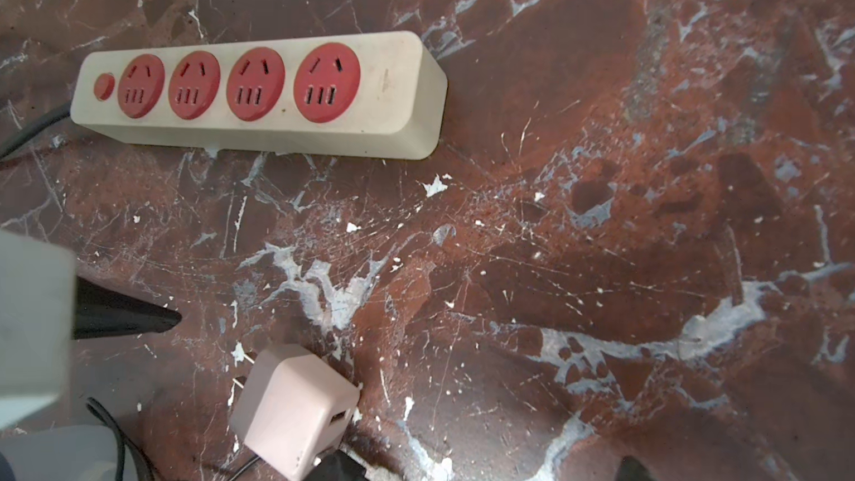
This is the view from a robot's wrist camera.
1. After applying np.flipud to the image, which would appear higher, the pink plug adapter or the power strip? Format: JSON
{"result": "the pink plug adapter"}
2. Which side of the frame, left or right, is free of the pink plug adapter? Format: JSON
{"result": "right"}
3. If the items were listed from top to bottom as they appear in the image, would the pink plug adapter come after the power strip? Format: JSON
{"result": "yes"}
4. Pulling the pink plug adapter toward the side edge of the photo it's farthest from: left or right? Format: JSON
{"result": "right"}
